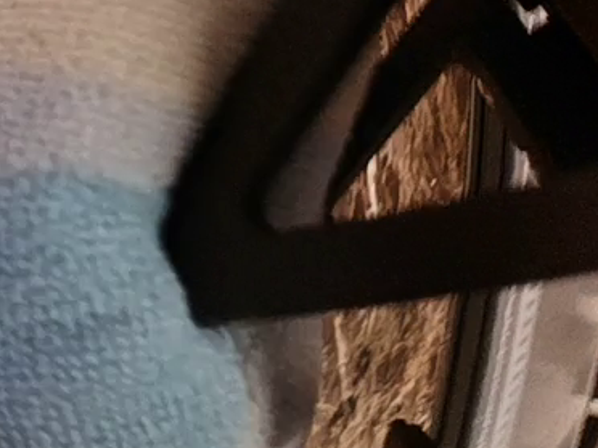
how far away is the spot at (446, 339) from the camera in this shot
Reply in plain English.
The z-distance from the camera to the spot at (446, 339) is 220 mm.
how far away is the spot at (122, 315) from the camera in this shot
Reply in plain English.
The z-distance from the camera to the spot at (122, 315) is 58 mm.
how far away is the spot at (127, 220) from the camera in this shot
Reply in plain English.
The z-distance from the camera to the spot at (127, 220) is 59 mm.
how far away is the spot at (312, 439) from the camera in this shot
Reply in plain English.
The z-distance from the camera to the spot at (312, 439) is 159 mm.
